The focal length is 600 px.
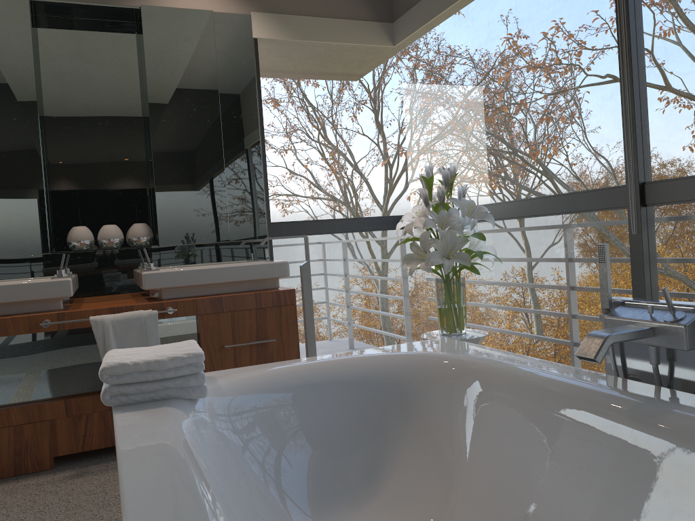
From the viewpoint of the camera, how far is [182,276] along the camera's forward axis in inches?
118

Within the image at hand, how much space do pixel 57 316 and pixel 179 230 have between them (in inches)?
33.5

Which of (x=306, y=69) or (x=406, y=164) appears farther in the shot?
(x=406, y=164)

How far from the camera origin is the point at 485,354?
6.99 ft

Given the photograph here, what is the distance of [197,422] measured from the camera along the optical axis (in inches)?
68.8

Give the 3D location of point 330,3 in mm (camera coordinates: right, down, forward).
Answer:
(-108, -1572, 3761)

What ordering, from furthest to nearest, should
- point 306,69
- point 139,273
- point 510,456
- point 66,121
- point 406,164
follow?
1. point 406,164
2. point 306,69
3. point 66,121
4. point 139,273
5. point 510,456

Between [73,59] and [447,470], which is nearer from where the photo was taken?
[447,470]

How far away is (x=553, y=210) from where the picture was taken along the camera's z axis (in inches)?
108

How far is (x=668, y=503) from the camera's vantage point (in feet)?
4.27

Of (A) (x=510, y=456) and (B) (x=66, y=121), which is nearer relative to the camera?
(A) (x=510, y=456)

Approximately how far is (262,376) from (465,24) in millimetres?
4663

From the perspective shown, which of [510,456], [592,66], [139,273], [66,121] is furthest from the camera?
[592,66]

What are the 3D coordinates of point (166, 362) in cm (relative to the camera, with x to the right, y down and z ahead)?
(-54, 32, 179)

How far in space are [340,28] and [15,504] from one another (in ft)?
10.0

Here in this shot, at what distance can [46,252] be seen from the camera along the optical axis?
123 inches

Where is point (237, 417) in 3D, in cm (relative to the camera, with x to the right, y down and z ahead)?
(-36, 53, 194)

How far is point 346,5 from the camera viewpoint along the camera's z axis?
3.80m

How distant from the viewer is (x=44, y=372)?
275 centimetres

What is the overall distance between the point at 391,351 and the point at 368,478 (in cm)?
48

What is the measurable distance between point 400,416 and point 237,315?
3.98 ft

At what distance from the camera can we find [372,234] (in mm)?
25308

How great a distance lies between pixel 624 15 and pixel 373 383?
167 centimetres
